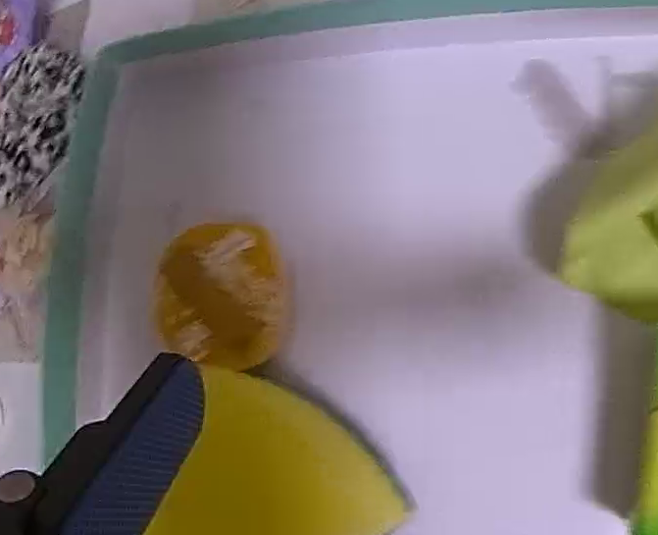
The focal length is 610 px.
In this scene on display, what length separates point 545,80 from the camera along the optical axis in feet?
0.62

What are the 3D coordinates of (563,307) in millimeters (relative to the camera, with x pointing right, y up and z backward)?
(71, -14, -174)

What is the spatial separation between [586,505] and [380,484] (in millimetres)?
62

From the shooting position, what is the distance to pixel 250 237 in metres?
0.20

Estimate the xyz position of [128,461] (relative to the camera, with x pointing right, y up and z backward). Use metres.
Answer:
(-0.032, -0.030, -0.087)

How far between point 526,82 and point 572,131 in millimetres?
24

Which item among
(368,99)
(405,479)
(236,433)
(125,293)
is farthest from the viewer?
(125,293)

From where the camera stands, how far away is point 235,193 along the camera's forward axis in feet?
0.72

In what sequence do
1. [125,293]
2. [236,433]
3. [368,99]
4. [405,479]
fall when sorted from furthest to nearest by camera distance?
[125,293] → [368,99] → [405,479] → [236,433]

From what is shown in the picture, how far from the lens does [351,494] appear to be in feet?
0.53

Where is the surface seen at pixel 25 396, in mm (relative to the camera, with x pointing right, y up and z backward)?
(-138, -61, -243)

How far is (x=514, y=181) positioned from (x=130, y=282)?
0.15 m

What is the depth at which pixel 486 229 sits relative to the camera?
187 mm

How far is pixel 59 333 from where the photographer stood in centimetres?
21.0

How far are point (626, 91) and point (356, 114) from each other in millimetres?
95

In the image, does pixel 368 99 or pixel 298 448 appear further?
pixel 368 99

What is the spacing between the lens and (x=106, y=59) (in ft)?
0.73

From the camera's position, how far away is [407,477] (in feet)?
0.60

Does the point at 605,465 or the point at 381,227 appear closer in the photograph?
the point at 605,465

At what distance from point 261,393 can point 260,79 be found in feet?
0.39

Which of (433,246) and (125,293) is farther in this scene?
(125,293)

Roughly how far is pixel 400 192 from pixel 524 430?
0.09 meters

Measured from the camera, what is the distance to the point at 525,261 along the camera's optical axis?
181mm
